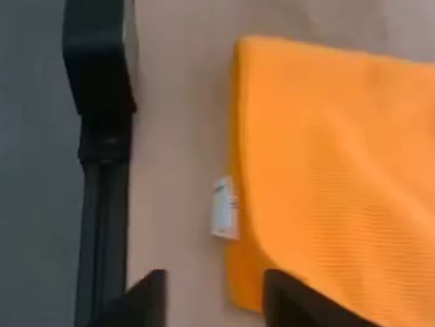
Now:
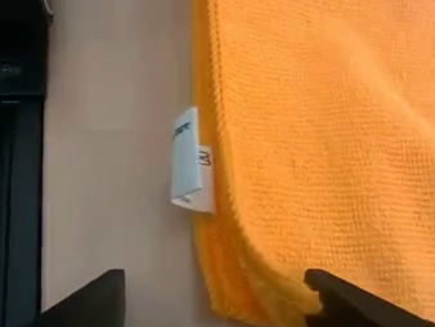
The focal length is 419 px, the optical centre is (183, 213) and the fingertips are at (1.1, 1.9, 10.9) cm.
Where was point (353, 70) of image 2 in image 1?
[341, 144]
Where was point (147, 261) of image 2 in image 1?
[191, 270]
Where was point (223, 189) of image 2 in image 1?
[247, 223]
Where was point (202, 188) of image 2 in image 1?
[231, 225]
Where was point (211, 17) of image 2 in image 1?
[241, 106]
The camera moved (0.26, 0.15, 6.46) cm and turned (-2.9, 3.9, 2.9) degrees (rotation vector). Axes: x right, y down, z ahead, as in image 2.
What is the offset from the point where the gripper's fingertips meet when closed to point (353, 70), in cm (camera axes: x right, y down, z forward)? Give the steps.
In image 1: (341, 144)
Lens distortion: small
Without the rotation = (341, 144) rotated by (2.9, -3.9, -2.9) degrees = (306, 117)
Disparity in x = 306 - 353 = -47 px
Pixels from centre = 306 - 183 = 123 px
Depth = (focal length * move right - pixels from centre * move ahead) / disparity = (419 * 0.26 - 123 * 6.46) / (-47) = (108.94 - 794.58) / (-47) = -685.64 / (-47) = 14.6 cm
Right of the camera = (x - centre x) * depth / focal length = (353 - 183) * 14.6 / 419 = 5.9 cm
Down from the camera = (y - centre y) * depth / focal length = (70 - 213) * 14.6 / 419 = -5.0 cm
From the fingertips = (right, down, depth) - fingertips = (5.9, -5.0, 14.6) - (1.1, 1.9, 10.9) = (4.8, -6.9, 3.7) cm
Between the fingers? no
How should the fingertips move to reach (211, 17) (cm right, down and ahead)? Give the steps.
In image 1: (241, 106)
Lens distortion: small
Without the rotation = (241, 106) rotated by (2.9, -3.9, -2.9) degrees = (207, 82)
Disparity in y = 82 - 17 = 65 px
Pixels from centre = 82 - 213 = -131 px
Depth = (focal length * move down - pixels from centre * move ahead) / disparity = (419 * 0.15 - (-131) * 6.46) / 65 = (62.85 - (-846.26)) / 65 = 909.11 / 65 = 14.0 cm
Right of the camera = (x - centre x) * depth / focal length = (211 - 183) * 14.0 / 419 = 0.9 cm
Down from the camera = (y - centre y) * depth / focal length = (17 - 213) * 14.0 / 419 = -6.5 cm
From the fingertips = (right, down, depth) - fingertips = (0.9, -6.5, 14.0) - (1.1, 1.9, 10.9) = (-0.2, -8.4, 3.1) cm
Between the fingers? no
